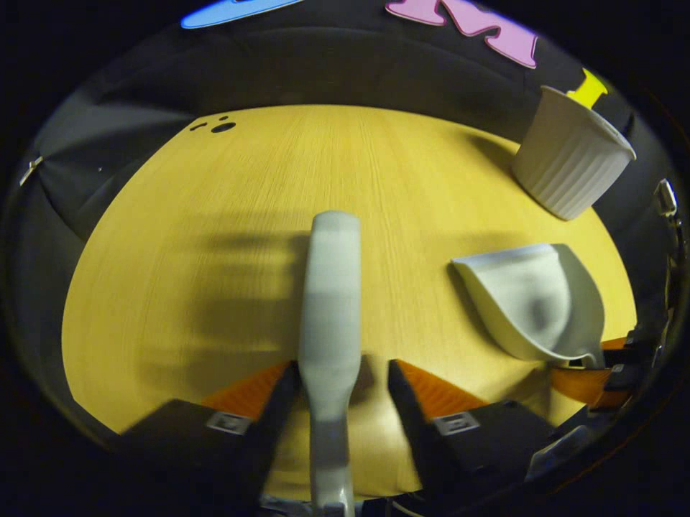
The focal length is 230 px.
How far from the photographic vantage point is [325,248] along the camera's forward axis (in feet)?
0.478

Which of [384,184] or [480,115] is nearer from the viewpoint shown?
[384,184]

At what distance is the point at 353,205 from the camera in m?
0.240

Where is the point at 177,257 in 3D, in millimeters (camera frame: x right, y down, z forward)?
(-171, -2, 191)

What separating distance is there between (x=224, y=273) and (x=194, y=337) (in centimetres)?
7.1

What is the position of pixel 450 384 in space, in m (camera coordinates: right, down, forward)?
(0.057, 0.076, 0.096)

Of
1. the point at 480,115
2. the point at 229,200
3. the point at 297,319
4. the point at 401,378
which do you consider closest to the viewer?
the point at 401,378

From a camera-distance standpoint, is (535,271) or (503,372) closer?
(503,372)

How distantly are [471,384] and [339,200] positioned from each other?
9.56 inches

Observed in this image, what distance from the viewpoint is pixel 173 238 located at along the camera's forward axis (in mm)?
202

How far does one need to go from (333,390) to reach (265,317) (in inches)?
3.61

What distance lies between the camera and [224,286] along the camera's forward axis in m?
0.180

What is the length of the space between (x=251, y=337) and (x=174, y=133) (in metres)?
0.613

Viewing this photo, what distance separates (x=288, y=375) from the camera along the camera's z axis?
11.3 centimetres

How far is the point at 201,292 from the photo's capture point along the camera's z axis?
174 millimetres

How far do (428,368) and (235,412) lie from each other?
14.5 centimetres

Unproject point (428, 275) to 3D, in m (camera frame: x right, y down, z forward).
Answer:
(0.077, 0.017, 0.200)

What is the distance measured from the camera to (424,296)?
0.618 feet

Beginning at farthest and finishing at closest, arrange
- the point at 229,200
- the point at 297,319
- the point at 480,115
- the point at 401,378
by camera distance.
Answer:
the point at 480,115 > the point at 229,200 > the point at 297,319 > the point at 401,378

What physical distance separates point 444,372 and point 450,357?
0.050ft

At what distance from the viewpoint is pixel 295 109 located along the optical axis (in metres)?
0.393

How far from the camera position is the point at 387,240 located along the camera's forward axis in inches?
8.57

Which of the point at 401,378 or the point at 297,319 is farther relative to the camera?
the point at 297,319
